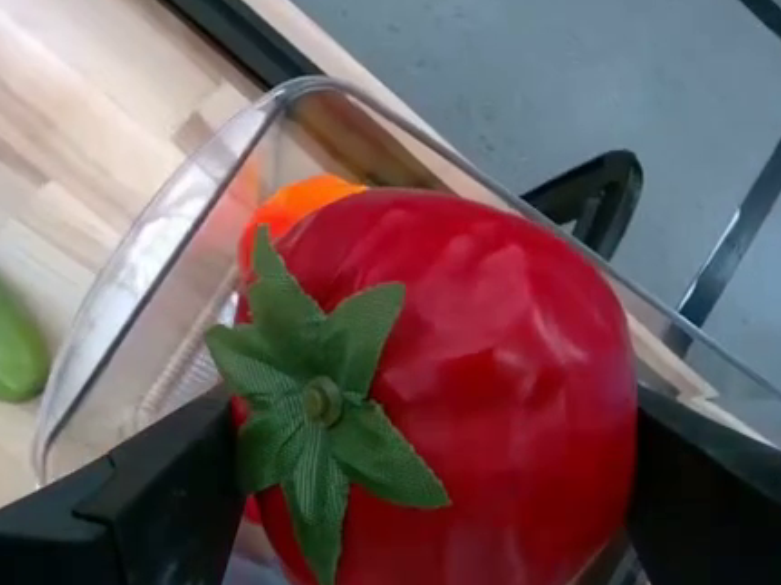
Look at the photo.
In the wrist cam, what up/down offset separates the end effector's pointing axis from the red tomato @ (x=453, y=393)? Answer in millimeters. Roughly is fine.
19 millimetres up
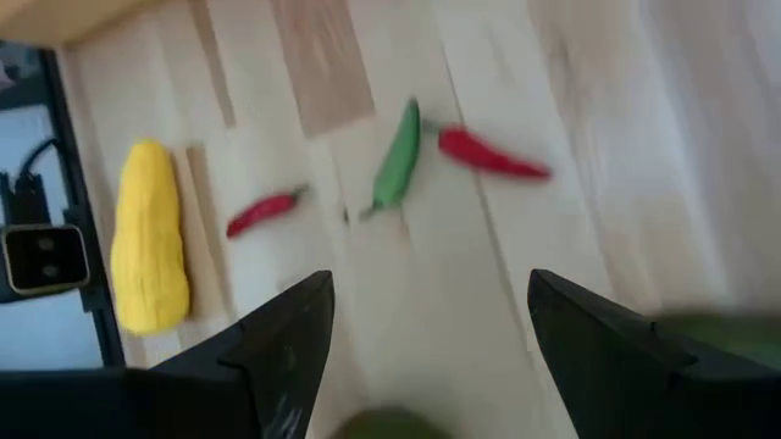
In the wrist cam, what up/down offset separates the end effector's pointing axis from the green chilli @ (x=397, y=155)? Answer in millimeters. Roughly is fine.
17 millimetres up
